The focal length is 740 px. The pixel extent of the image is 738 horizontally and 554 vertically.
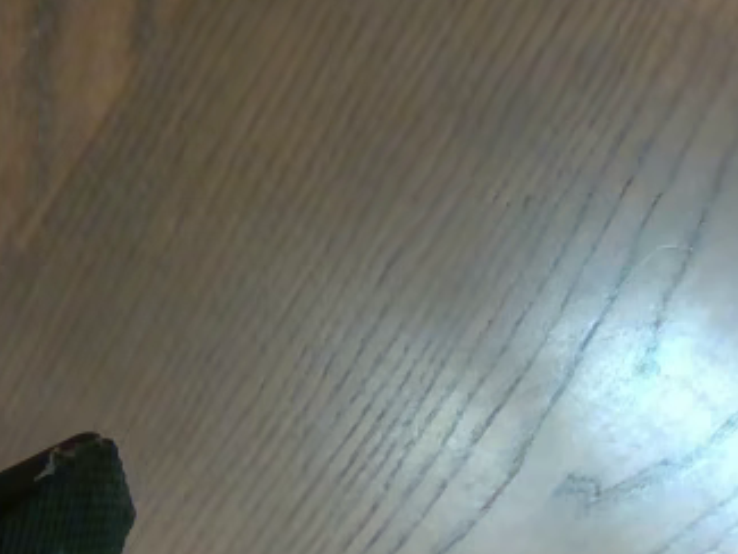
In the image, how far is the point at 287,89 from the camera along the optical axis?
199 mm

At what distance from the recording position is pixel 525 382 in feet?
0.75

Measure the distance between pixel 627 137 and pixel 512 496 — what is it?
124 mm

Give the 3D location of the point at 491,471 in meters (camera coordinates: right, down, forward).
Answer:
(0.041, 0.063, 0.241)

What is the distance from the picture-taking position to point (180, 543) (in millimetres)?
254

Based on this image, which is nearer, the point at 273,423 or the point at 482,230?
the point at 482,230

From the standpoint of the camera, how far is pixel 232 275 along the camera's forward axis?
21.9cm

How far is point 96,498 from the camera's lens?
0.318 ft

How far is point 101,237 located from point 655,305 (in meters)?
0.16

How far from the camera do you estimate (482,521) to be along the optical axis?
0.815 ft

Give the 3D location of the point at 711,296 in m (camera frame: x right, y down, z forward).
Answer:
(0.106, 0.006, 0.217)

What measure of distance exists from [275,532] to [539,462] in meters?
0.09

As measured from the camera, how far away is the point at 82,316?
0.23 m

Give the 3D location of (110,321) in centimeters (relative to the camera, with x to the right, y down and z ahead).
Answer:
(-7.4, 1.2, 22.6)

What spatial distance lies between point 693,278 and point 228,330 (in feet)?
0.46

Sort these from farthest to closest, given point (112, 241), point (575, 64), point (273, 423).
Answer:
point (273, 423), point (112, 241), point (575, 64)

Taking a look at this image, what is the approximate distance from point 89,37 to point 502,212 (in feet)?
0.39

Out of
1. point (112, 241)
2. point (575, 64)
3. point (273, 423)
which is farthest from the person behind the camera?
point (273, 423)

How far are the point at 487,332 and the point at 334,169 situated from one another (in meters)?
0.07

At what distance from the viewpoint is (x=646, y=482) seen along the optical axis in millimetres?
242

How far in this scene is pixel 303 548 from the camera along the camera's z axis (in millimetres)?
254

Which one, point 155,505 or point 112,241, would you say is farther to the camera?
point 155,505

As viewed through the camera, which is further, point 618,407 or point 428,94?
point 618,407
